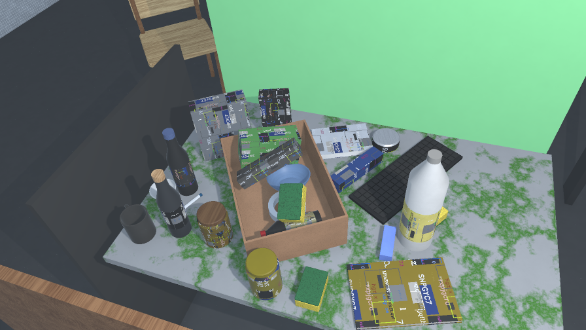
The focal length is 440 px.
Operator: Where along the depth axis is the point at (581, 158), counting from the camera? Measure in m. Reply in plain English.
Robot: Close to 2.18 metres.
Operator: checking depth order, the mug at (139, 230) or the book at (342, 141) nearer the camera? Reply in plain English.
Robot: Looks like the mug.
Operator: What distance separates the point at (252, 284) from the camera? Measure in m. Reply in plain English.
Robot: 1.02 metres, roughly.
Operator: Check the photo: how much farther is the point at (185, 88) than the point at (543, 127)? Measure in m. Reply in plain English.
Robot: That's about 0.25 metres.
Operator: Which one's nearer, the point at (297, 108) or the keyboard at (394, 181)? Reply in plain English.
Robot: The keyboard at (394, 181).
